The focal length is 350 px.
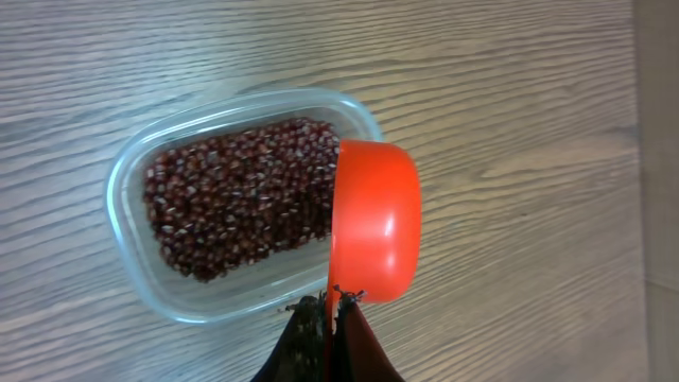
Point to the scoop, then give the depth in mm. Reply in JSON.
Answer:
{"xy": [373, 222], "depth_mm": 108}

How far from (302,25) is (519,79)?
0.23m

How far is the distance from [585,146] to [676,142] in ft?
0.37

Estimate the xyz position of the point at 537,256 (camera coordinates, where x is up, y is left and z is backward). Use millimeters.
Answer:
(-75, -225, -383)

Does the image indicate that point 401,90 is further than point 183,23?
Yes

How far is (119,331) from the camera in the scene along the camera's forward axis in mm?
240

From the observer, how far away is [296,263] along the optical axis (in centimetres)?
28.1

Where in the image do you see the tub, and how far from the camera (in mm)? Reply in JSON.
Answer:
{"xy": [126, 249], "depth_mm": 172}

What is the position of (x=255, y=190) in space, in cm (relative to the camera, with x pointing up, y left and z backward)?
(-0.1, 5.5, -23.4)

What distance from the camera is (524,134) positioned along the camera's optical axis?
0.36 m

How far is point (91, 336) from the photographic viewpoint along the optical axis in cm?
23.4

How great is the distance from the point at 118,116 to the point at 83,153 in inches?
1.27

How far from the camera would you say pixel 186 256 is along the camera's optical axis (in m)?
0.21

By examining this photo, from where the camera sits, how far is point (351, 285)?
4.46 inches

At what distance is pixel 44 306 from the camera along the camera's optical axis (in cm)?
22.2

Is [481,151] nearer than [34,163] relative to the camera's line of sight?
No

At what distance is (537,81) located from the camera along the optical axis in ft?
1.17

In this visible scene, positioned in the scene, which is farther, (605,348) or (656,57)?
(605,348)

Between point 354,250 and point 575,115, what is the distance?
1.284 feet
